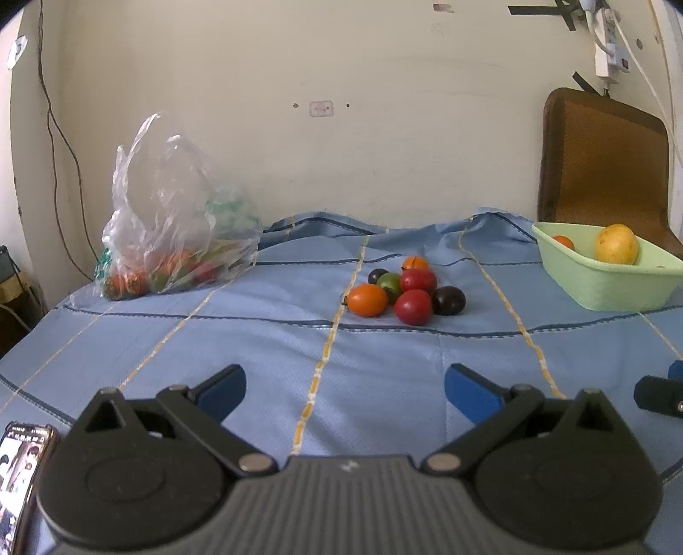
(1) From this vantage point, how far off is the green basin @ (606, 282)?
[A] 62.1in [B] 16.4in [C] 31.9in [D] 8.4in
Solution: D
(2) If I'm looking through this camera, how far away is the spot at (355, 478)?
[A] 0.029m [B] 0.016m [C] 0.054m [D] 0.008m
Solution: C
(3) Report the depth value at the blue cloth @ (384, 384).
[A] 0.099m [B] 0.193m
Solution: B
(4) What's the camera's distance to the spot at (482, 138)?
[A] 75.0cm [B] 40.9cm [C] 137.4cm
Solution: B
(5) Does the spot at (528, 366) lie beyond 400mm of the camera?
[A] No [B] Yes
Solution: A
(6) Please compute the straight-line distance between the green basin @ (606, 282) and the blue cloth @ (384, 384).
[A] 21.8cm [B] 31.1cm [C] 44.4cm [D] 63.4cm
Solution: A
